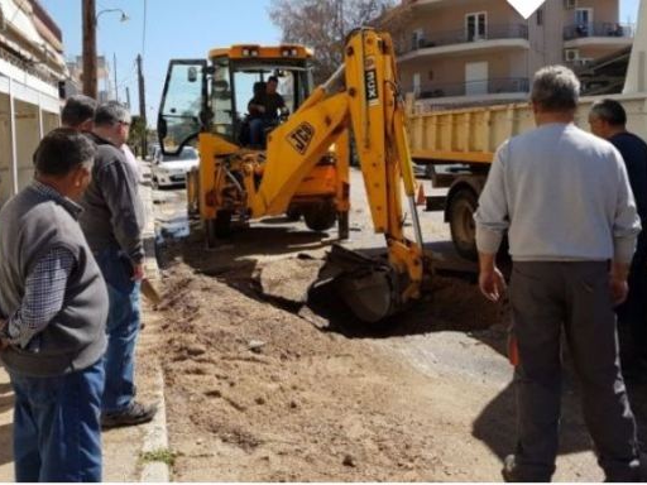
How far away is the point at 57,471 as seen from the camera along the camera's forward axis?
2.91 meters

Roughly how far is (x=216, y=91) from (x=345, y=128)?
12.7 feet

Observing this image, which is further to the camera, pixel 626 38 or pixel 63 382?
pixel 626 38

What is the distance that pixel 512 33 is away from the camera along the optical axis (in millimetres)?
45836

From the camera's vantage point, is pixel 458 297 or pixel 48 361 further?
pixel 458 297

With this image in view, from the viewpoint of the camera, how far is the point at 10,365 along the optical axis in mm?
2962

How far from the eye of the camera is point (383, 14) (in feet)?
157

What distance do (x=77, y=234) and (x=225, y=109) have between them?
9.61 m

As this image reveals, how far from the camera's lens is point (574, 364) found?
369cm

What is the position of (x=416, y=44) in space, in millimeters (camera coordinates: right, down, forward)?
(5699, -12142, 48691)

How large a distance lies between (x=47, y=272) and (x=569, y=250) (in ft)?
7.21

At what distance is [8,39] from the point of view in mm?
15574

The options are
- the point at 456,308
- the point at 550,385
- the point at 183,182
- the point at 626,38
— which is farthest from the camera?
the point at 626,38

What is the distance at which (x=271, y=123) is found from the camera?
12231 millimetres

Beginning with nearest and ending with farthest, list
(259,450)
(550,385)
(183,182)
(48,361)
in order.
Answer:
(48,361)
(550,385)
(259,450)
(183,182)

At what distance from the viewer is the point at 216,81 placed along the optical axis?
12.4 metres

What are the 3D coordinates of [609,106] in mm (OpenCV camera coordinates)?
(1957, -929, 5446)

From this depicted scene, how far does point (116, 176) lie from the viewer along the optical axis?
4377mm

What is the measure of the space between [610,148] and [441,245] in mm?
8690

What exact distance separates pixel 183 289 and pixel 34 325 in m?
6.04

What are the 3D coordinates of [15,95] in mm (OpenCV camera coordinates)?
(-5221, -2498, 13348)

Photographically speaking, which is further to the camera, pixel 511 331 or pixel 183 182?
pixel 183 182

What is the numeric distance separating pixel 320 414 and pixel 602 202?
2.21 m
